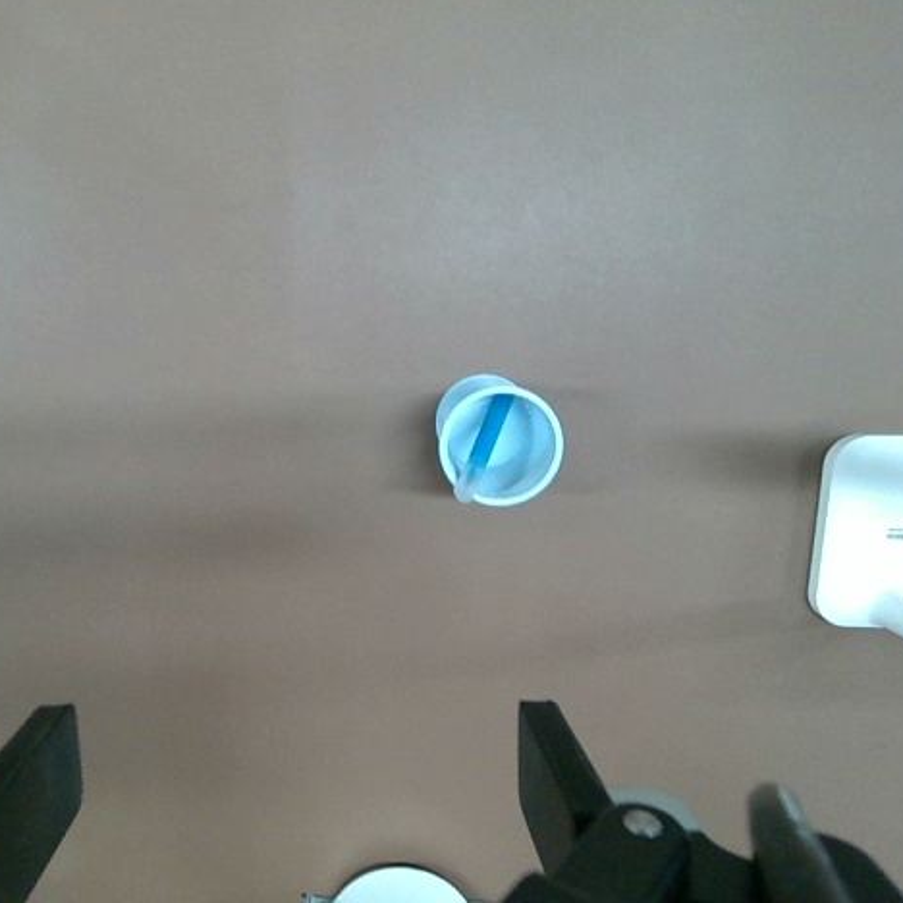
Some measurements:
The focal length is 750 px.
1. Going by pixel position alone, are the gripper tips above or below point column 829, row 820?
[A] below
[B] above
B
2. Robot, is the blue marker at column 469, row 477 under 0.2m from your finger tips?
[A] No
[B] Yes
A
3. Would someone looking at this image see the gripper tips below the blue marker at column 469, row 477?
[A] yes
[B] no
A
